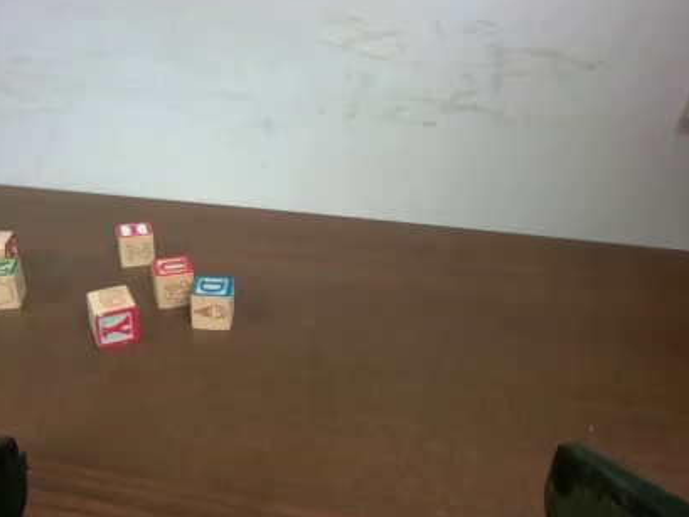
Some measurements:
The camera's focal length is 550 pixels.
The depth gap between the point at column 123, row 482 and the farther point at column 278, row 213 is 13 in.
In this image, the depth of the point at column 113, row 110 is roughly 23 in.
The distance between the camera and the point at column 470, row 41 comes out to 21 in.
From the viewpoint of this photo, the point at column 280, row 98 is 23 in away.
